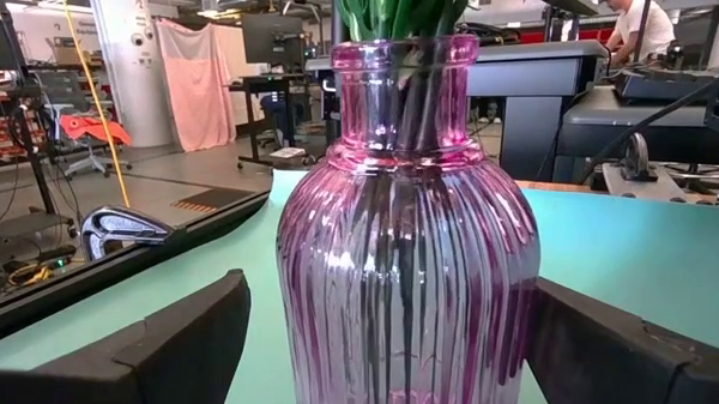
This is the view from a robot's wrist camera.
Q1. How much must you move, and which ways, to put your fingers on the pink vase @ (408, 240)?
A1. Right by 3 millimeters / up by 25 millimeters / back by 24 millimeters.

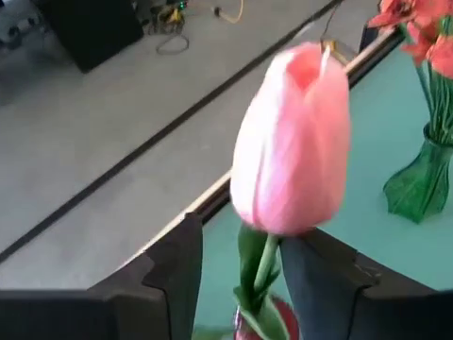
Q2. How much must you move, and which ways, to put your fingers on the pink tulip @ (291, 142)?
A2. Right by 9 millimeters / up by 37 millimeters / back by 24 millimeters.

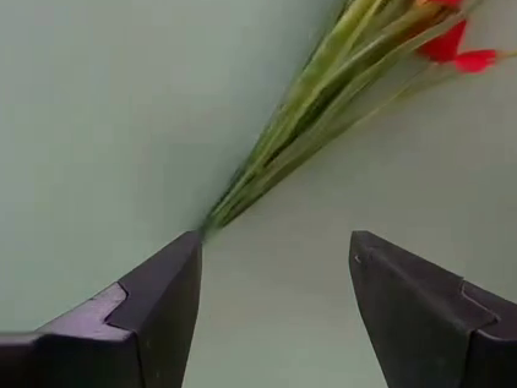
Q3. How much must you move, and which ways, to put your fingers on the green stems @ (287, 151)?
A3. Right by 6 millimeters / up by 9 millimeters / forward by 67 millimeters.

